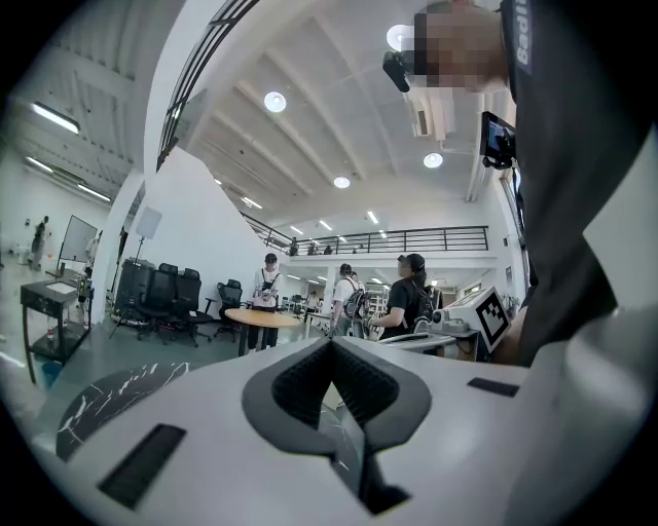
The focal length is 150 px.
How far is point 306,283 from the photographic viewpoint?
285.85 inches

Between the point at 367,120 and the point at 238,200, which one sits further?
the point at 238,200

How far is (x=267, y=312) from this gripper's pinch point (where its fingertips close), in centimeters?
257.7

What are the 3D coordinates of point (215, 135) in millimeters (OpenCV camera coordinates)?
(-4324, -4872, 4092)

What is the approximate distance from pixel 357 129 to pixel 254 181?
5130mm

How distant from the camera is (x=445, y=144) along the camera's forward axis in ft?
9.784

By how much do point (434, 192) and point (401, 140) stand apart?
7.200 feet

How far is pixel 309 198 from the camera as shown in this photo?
723.3 cm

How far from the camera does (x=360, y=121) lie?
3684 millimetres

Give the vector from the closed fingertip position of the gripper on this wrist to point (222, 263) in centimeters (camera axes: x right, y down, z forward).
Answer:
(-261.1, -4.1, 325.5)

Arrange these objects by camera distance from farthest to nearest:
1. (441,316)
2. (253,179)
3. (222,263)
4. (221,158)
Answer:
1. (253,179)
2. (221,158)
3. (222,263)
4. (441,316)

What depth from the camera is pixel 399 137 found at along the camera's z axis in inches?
144.80

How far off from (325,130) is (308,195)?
3266 millimetres

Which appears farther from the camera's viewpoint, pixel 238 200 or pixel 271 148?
pixel 238 200

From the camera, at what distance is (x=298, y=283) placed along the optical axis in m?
7.121

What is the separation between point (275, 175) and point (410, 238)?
6153 mm

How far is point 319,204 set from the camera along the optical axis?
6.955 meters

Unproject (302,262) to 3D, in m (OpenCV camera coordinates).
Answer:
(-1.077, -0.020, 6.238)

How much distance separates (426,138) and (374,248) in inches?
155.40

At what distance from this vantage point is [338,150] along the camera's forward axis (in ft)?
16.074

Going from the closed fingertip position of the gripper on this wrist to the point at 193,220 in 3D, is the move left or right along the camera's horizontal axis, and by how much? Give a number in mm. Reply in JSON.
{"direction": "left", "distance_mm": 3026}

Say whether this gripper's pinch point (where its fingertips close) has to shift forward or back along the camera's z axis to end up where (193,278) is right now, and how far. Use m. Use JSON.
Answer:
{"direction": "forward", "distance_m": 2.072}

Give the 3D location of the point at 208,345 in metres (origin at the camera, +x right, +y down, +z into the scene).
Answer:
(-1.925, 1.319, 1.931)

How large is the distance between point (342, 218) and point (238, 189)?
5626 millimetres

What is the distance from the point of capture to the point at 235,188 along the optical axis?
685.0 cm

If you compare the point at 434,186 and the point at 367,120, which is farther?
the point at 434,186

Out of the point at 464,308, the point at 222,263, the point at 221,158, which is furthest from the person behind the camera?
the point at 221,158
